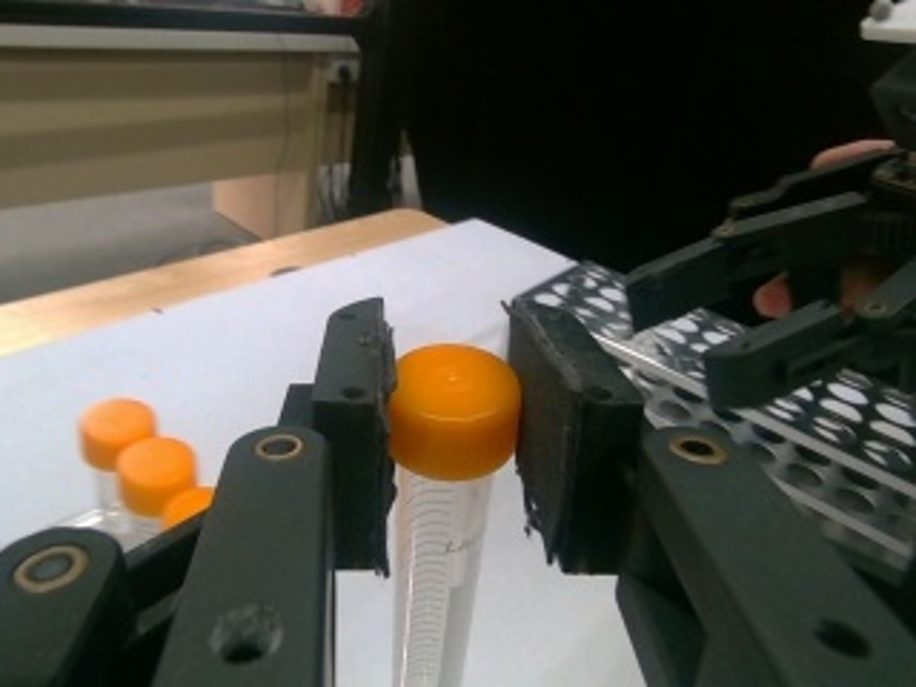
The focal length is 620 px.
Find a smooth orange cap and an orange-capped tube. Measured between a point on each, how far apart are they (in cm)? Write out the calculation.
Smooth orange cap: pixel (158, 465), depth ≈ 16.8 cm
Orange-capped tube: pixel (456, 396), depth ≈ 9.7 cm
Gap across the image ≈ 7.6 cm
Depth gap = 16.8 − 9.7 = 7.1 cm
Total distance = √(gap across the image² + depth gap²) = √(7.6² + 7.1²) = 10.4 cm
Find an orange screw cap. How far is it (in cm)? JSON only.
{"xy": [118, 422], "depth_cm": 18.0}
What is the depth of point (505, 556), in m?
0.308
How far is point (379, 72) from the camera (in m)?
1.505
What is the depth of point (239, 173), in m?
1.770
